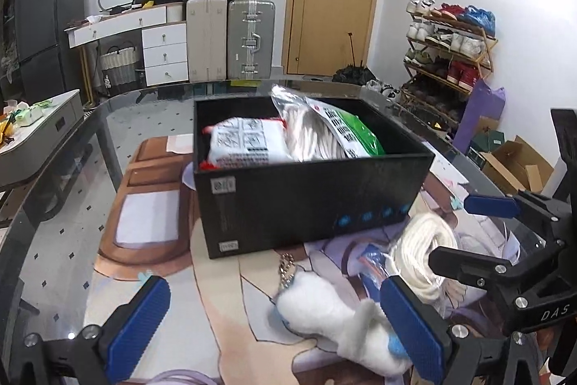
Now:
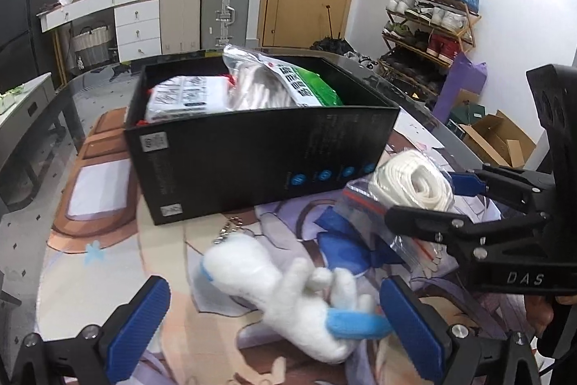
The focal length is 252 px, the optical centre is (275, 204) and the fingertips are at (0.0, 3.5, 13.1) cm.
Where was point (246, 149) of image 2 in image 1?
[305, 195]
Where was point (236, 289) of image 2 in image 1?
[313, 328]
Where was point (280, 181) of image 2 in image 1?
[328, 222]
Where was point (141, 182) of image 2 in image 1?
[203, 220]
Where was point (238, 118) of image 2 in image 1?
[302, 168]
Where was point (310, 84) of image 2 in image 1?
[353, 128]
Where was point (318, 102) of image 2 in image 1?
[362, 148]
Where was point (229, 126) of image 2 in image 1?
[293, 174]
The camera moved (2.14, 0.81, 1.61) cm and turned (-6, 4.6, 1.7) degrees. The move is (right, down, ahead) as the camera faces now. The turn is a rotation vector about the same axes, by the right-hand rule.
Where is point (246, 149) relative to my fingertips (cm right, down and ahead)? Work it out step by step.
In image 1: (305, 195)
Lens distortion: small
Without the rotation = (305, 195) rotated by (6, -4.6, -1.7) degrees = (284, 168)
Shift in x = 284 − 246 = 38 px
Pixels from centre = 284 − 275 = 9 px
Depth = (focal length × move right − pixels from centre × move ahead) ÷ shift = (252 × 2.14 − 9 × 1.61) ÷ 38 = (539.28 − 14.49) ÷ 38 = 524.79 ÷ 38 = 13.8 cm
Right of the camera = (x − centre x) × depth ÷ focal length = (246 − 275) × 13.8 ÷ 252 = -1.6 cm
Down from the camera = (y − centre y) × depth ÷ focal length = (149 − 204) × 13.8 ÷ 252 = -3.0 cm
From the fingertips = (right, down, depth) − fingertips = (-1.6, -3.0, 13.8) − (0.0, 3.5, 13.1) = (-1.6, -6.5, 0.7) cm
Would closing now pinch that exact spot? no
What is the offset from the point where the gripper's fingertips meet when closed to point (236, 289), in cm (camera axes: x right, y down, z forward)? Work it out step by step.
In image 1: (313, 328)
Lens distortion: too large to triangulate
Estimated depth ≈ 11.3 cm
Right of the camera ≈ -1.9 cm
Down from the camera ≈ 4.0 cm
From the fingertips = (right, down, depth) − fingertips = (-1.9, 4.0, 11.3) − (0.0, 3.5, 13.1) = (-1.9, 0.5, -1.8) cm
Would closing now pinch that exact spot? yes
